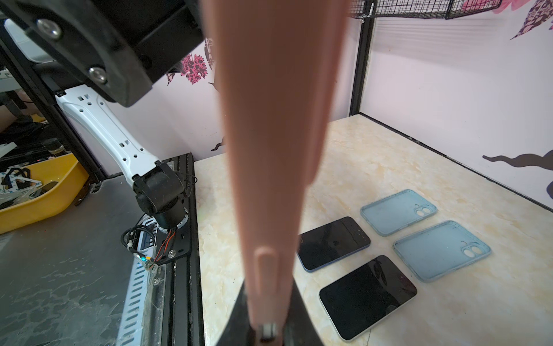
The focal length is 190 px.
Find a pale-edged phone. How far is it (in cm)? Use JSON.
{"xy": [366, 296], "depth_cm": 31.2}
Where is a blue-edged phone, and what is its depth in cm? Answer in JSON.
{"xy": [332, 242], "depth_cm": 38.8}
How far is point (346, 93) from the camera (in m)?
0.845
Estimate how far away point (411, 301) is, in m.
0.306
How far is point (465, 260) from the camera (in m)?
0.342
